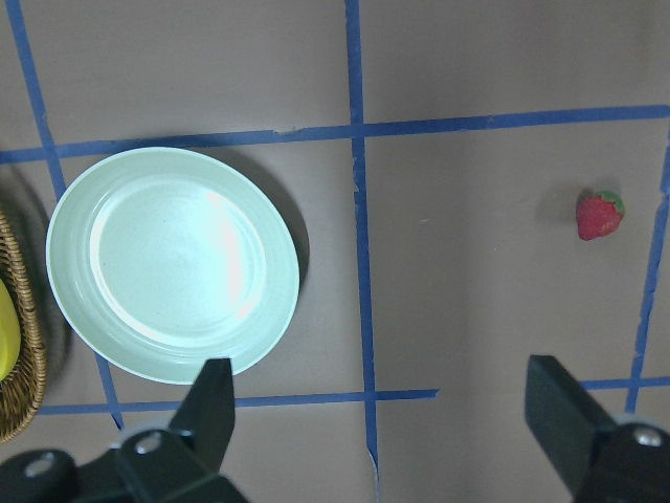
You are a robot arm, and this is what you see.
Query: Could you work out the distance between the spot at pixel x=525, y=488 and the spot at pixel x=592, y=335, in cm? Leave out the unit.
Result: 17.5
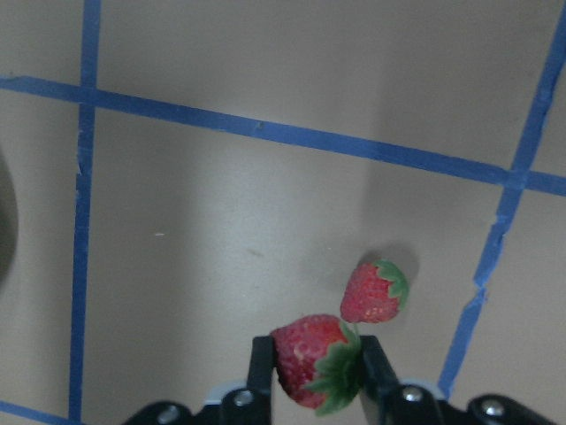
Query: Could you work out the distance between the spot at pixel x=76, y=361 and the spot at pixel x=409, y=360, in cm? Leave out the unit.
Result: 22.1
